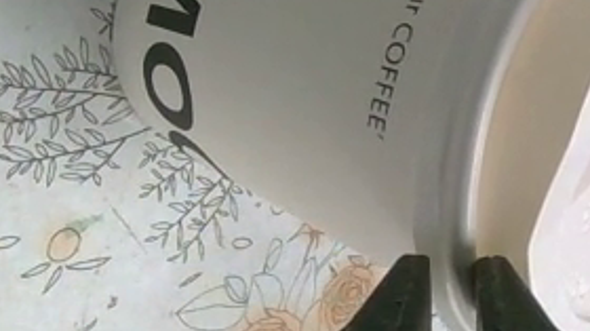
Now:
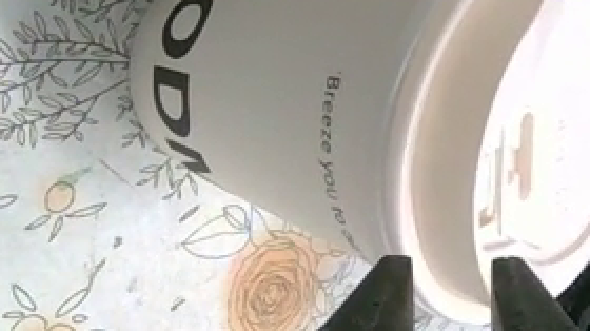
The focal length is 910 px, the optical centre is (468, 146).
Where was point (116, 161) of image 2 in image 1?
[130, 212]
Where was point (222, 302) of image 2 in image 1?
out of view
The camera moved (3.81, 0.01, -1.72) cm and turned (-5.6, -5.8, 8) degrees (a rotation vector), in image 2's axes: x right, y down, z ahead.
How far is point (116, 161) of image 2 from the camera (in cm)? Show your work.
In image 1: (130, 212)
Lens distortion: small
Corrected for the turn = (130, 212) rotated by (5.6, 5.8, -8) degrees = (238, 161)
Shift in x = 238 - 116 = 122 px
Pixels from centre = 238 - 468 = -230 px
Depth = (focal length * move right - pixels from centre * move ahead) / shift = (910 * 3.81 - (-230) * (-1.72)) / 122 = (3467.1 - 395.6) / 122 = 3071.5 / 122 = 25.2 cm
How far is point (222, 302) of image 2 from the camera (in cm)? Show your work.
In image 1: out of view, so can't triangulate
Depth by eye ≈ 29.1 cm
